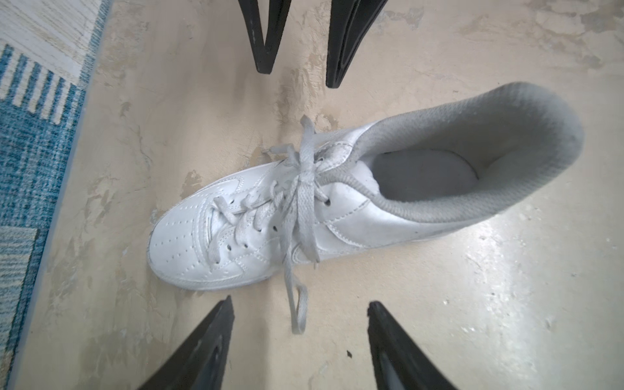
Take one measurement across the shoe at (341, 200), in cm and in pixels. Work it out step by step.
Real size ≈ 24.0 cm
Endpoints: (195, 289), (534, 85)
Apparent size = √((534 - 195)² + (289 - 85)²) = 396 px
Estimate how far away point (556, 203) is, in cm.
18.2
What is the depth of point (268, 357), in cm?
19.2
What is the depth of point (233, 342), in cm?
20.1
